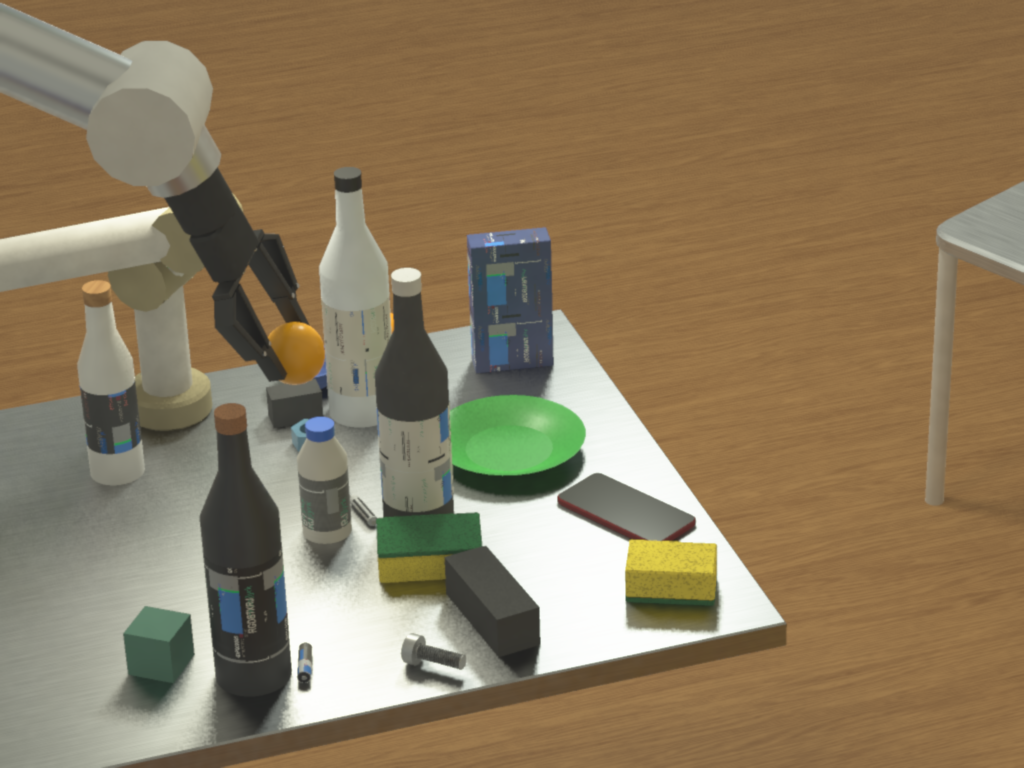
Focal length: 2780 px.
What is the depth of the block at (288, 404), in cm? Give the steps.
Actual size ~ 6.1 cm
Endpoints: (268, 408), (321, 399)
Apparent size = sqrt((321 - 268)**2 + (408 - 399)**2) = 54 px
Distance = focal length * actual size / apparent size = 2780 * 6.1 / 54 = 314.0 cm
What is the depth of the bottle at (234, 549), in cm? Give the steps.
Actual size ~ 7.4 cm
Endpoints: (203, 553), (281, 545)
Apparent size = sqrt((281 - 203)**2 + (553 - 545)**2) = 78 px
Distance = focal length * actual size / apparent size = 2780 * 7.4 / 78 = 263.7 cm
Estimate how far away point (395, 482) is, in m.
2.904
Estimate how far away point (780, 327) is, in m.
4.704
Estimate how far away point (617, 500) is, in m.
2.982
